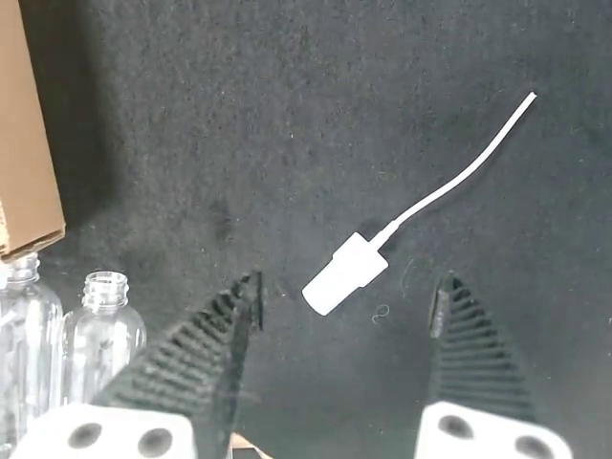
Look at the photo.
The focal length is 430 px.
Give me the direct distance from the point at 42,221 to the brown cardboard box near 25,142.
(A) 1.1 cm (B) 1.7 cm (C) 2.4 cm (D) 3.5 cm
(D) 3.5 cm
How much distance separates the camera from the point at 358,273?
(A) 22.6 cm (B) 11.2 cm
(A) 22.6 cm
Is the point at 533,396 more distant from the camera than 19 cm?
(A) No (B) Yes
(A) No
When you look at this picture and think about how far things are from the camera, which would you say is nearer, the brown cardboard box near 25,142 or the point at 538,196?
(A) the brown cardboard box near 25,142 (B) the point at 538,196
(A) the brown cardboard box near 25,142
